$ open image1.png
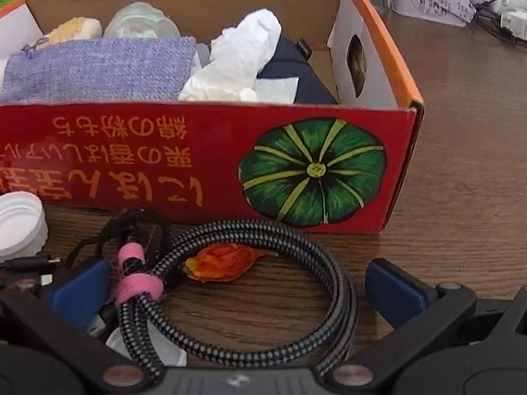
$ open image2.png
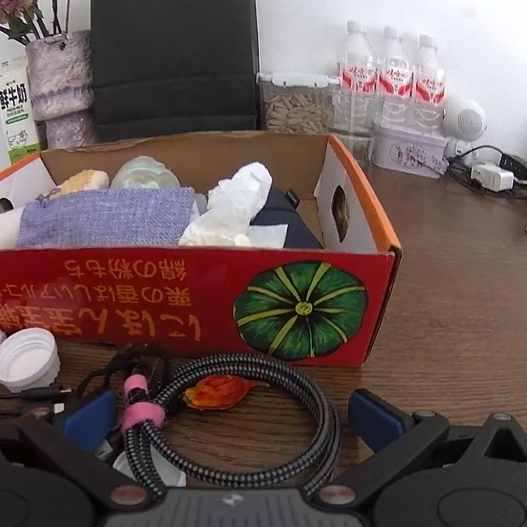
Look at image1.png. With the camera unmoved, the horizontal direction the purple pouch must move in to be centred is right.
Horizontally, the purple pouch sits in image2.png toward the left.
